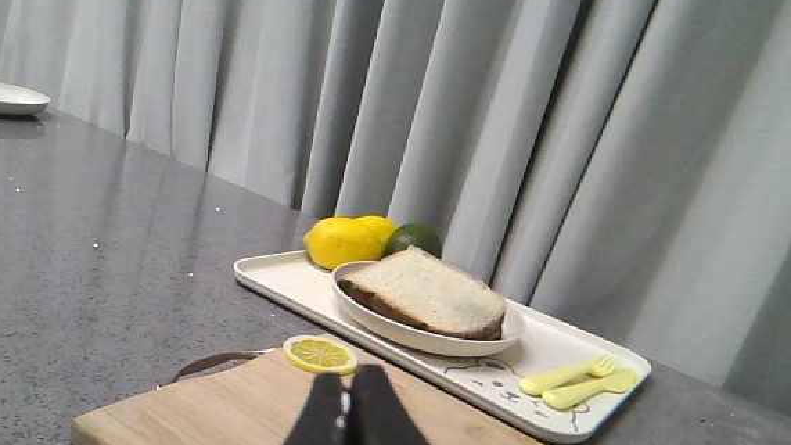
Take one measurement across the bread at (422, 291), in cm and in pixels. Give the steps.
Physical size ≈ 14.0 cm
Opposite edges: (369, 266), (501, 330)
Apparent size = √((501 - 369)² + (330 - 266)²) = 147 px
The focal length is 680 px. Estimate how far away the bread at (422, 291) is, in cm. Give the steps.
Depth = focal length · physical size / apparent size = 680 · 14.0 / 147 = 64.8 cm
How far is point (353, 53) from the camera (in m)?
0.993
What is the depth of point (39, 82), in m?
1.464
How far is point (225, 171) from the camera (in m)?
1.146
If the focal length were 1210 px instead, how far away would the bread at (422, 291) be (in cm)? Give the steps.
Depth = focal length · physical size / apparent size = 1210 · 14.0 / 147 = 115.2 cm
